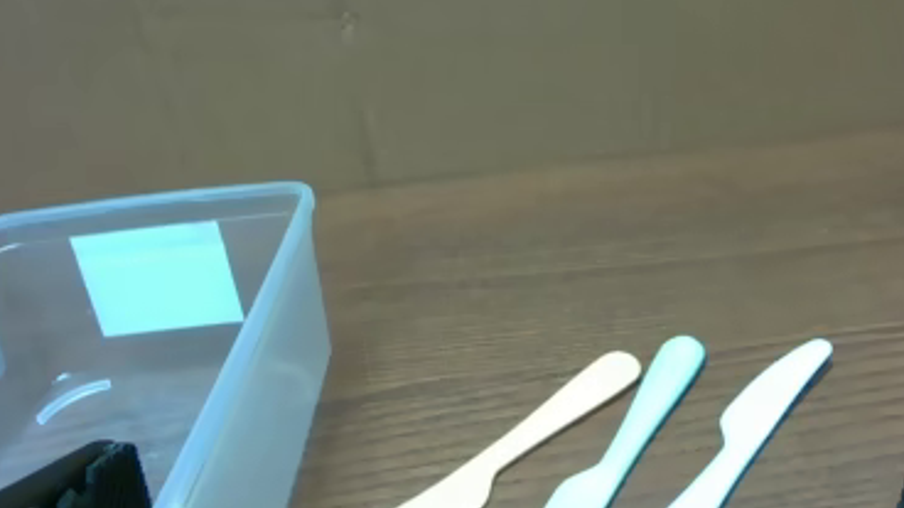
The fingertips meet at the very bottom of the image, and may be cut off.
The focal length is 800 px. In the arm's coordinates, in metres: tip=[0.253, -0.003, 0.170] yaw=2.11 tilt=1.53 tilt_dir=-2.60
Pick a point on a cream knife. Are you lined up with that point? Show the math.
Cream knife: at (482, 467)
Where the gripper would land, going straight down: below the picture
Gap right in the picture ≈ -0.037 m
Gap up in the picture ≈ 0.189 m
Picture right, in the arm's axes = (cos(yaw), sin(yaw)) = (cos(2.11), sin(2.11)) = (-0.513, 0.858)
Picture up, in the arm's axes = (-sin(yaw), cos(yaw)) = (-0.858, -0.513)
Move = gap right * picture right + gap up * picture up = -0.037 * (-0.513, 0.858) + 0.189 * (-0.858, -0.513) = (-0.143, -0.129) m
Goal = tip + move = (0.253, -0.003) + (-0.143, -0.129) = (0.110, -0.132) m
Distance to move = sqrt((-0.143)^2 + (-0.129)^2) = 0.193 m
Lined up (within 0.02 m)? 0.193 >= 0.02, so no
